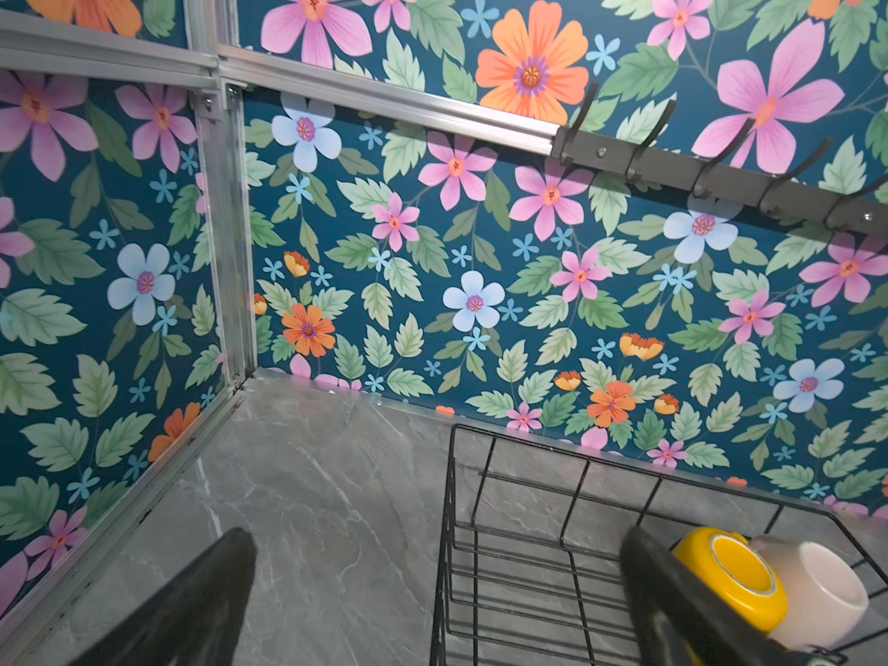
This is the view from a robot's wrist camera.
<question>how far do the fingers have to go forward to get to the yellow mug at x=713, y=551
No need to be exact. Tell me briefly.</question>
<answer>About 153 millimetres.</answer>
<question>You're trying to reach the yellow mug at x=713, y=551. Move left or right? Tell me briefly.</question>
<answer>My answer: right.</answer>
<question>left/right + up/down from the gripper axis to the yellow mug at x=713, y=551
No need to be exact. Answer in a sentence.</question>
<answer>Move 248 millimetres to the right and 221 millimetres down.</answer>
